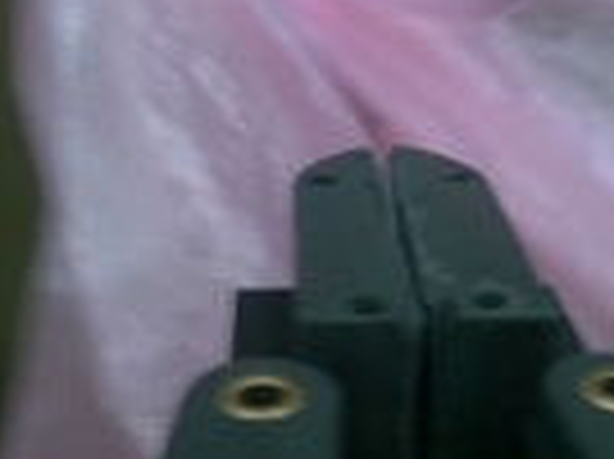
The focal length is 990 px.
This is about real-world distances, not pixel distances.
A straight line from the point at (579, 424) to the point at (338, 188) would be 1.7 inches long.
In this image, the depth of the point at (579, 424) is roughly 2.6 inches.
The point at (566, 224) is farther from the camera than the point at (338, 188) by 2.7 inches.
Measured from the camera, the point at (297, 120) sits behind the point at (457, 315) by 2.9 inches.
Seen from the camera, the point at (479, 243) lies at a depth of 3.5 inches.
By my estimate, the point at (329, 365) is 3.1 inches from the camera.
